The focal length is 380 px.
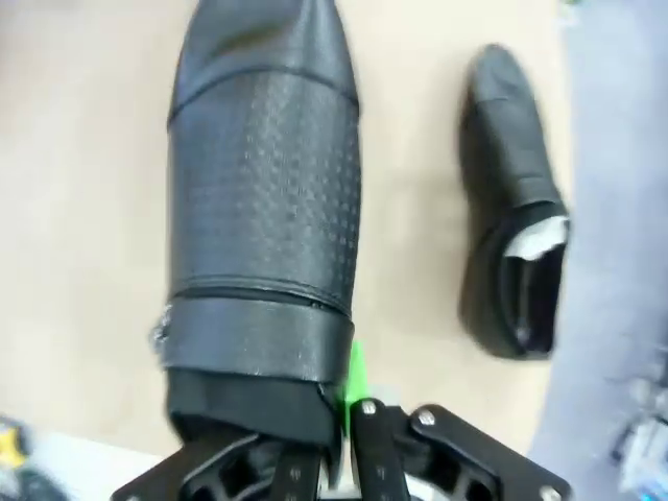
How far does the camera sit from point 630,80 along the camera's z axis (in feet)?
3.878

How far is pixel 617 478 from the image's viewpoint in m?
1.442

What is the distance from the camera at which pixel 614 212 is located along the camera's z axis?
1.254 metres

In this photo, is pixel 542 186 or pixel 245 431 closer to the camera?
pixel 245 431

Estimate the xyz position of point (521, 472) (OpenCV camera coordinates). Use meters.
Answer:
(0.042, 0.048, 0.069)

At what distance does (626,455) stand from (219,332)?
236.4 cm

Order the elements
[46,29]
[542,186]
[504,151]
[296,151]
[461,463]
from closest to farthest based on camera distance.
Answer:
[461,463] → [296,151] → [542,186] → [504,151] → [46,29]

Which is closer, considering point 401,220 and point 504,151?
point 504,151

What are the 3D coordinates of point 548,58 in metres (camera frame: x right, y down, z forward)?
(0.216, -0.201, 0.303)

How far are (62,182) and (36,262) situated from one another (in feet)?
0.307

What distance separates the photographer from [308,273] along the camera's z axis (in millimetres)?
101

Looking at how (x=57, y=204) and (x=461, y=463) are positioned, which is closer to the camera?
(x=461, y=463)

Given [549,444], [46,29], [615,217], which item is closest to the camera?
[46,29]

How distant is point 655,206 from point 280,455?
1.903 m

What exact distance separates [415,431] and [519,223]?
189 mm

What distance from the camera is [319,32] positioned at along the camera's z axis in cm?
10.9

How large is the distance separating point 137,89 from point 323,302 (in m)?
0.317

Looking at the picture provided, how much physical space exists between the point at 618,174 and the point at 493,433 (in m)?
1.437

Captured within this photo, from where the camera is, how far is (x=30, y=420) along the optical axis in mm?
342

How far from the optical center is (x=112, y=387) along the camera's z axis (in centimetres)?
33.8

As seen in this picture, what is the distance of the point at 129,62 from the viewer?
293mm

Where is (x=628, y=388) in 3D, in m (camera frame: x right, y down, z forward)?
(1.425, 0.634, 1.359)

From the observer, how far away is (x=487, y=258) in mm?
252
